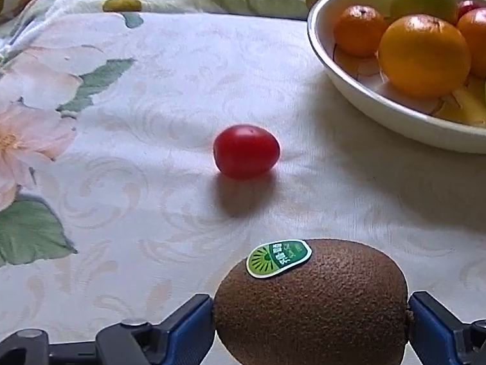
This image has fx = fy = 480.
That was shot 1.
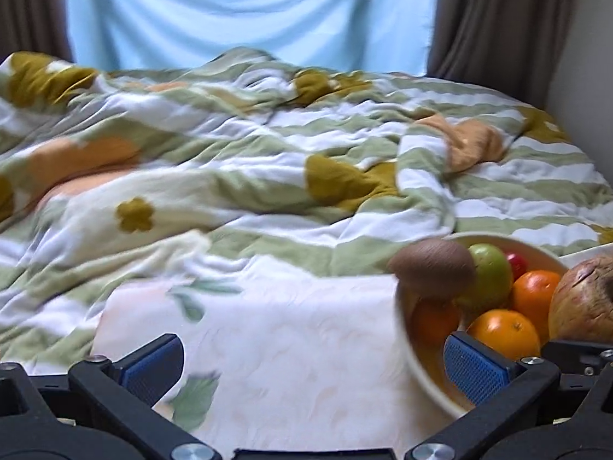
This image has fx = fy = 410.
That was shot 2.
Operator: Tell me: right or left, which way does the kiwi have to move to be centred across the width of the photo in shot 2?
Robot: left
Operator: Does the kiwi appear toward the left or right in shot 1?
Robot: right
